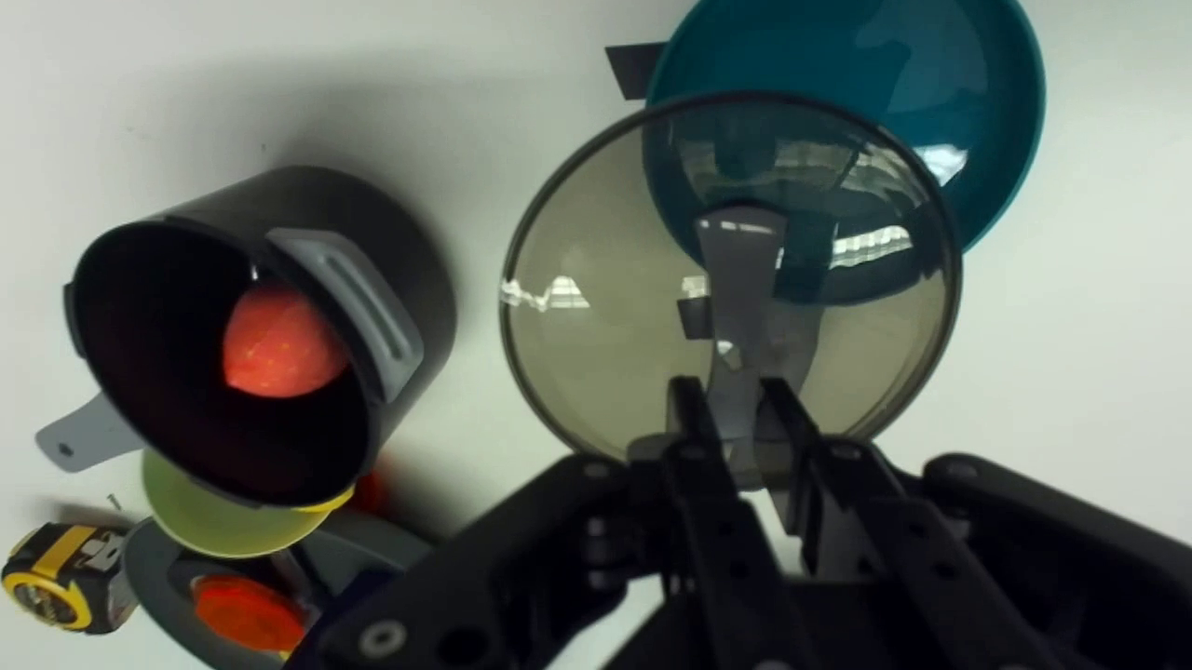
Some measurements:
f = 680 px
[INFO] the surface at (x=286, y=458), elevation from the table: 6.5cm
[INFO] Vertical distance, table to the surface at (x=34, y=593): 4.8cm
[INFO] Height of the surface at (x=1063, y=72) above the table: 0.0cm
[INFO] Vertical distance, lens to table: 23.8cm
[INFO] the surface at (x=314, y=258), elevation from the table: 7.6cm
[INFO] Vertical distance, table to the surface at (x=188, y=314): 4.6cm
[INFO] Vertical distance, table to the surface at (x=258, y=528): 7.2cm
